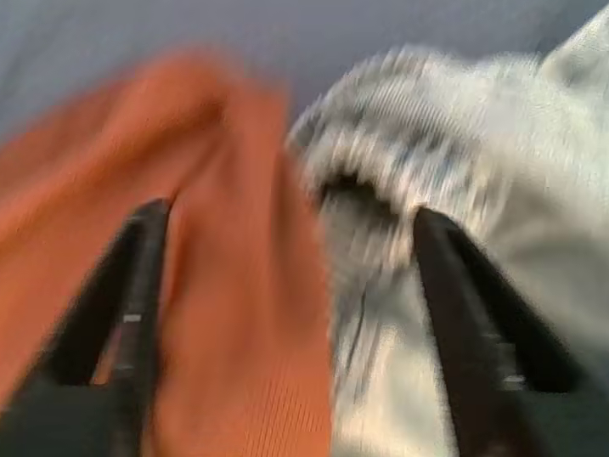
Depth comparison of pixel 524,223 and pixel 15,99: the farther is pixel 15,99.
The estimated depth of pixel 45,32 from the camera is 9.3 in.
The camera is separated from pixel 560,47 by 9.2 in.
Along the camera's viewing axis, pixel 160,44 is 9.5 in out.
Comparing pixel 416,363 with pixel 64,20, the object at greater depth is pixel 64,20.
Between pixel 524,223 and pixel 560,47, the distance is 3.3 in.
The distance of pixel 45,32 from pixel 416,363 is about 8.4 in.
